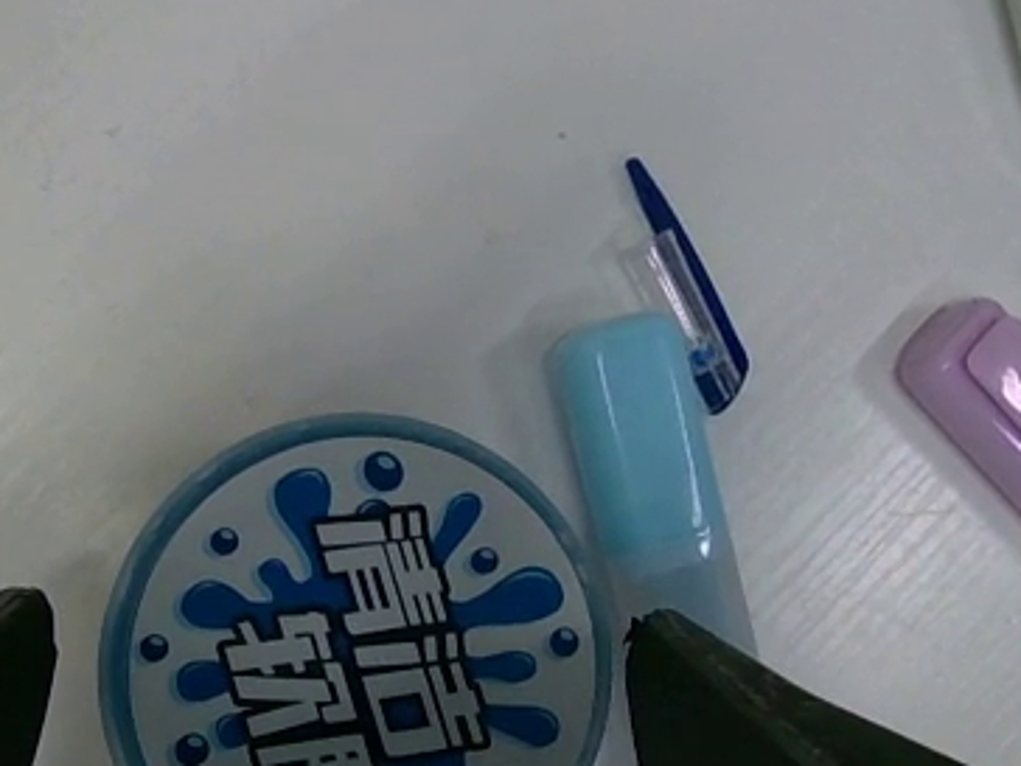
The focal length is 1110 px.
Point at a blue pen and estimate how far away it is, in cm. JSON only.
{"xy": [719, 354], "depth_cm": 21.0}
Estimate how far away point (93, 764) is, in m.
0.198
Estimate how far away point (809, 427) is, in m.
0.217
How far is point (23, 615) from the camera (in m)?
0.141
